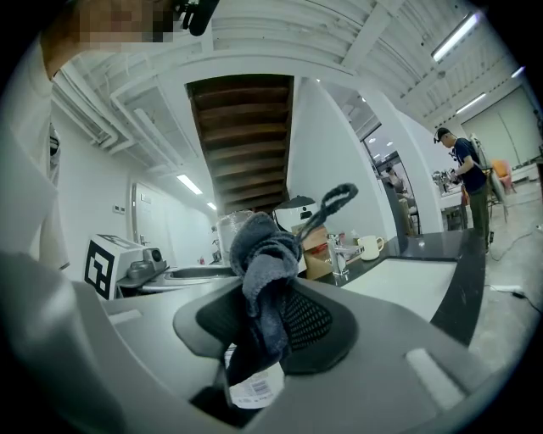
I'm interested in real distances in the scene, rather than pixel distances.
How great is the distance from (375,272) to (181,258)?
10.875 ft

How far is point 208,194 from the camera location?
3.852 m

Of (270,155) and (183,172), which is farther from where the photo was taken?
(183,172)

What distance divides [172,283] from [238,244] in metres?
0.094

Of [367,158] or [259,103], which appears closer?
[367,158]

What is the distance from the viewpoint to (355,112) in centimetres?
430.3

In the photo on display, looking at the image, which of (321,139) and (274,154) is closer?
(321,139)

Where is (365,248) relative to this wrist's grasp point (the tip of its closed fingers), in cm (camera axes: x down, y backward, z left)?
(9.5, -35.3, -41.4)

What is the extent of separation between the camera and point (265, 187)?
94.16 inches

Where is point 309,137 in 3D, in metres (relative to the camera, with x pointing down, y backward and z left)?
(-0.966, -1.446, -0.509)

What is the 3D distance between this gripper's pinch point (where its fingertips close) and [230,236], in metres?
1.389

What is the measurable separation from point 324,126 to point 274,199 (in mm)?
1628

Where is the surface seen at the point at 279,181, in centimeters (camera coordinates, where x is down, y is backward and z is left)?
(-60.2, -235.3, -19.6)

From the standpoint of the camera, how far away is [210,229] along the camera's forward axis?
17.413 feet

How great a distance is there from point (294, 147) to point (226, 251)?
5.722 ft

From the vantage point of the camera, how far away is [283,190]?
2.458 m

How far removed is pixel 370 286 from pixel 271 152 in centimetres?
194.8

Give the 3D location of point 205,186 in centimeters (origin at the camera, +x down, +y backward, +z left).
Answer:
(-76.6, -327.5, 174.0)

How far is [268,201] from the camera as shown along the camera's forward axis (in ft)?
8.347

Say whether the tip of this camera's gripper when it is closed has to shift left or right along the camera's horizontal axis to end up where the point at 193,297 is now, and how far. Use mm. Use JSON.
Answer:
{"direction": "left", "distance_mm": 36}

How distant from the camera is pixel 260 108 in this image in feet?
4.469

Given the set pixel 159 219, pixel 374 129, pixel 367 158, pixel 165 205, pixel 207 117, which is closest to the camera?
pixel 367 158

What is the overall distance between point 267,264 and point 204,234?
16.171 ft

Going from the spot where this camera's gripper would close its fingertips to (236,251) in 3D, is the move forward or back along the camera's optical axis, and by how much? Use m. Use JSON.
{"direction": "back", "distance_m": 0.018}

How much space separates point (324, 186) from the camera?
1423mm

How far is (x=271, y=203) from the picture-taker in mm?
2565

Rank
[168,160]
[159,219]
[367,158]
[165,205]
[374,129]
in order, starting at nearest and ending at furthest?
[367,158], [168,160], [159,219], [165,205], [374,129]
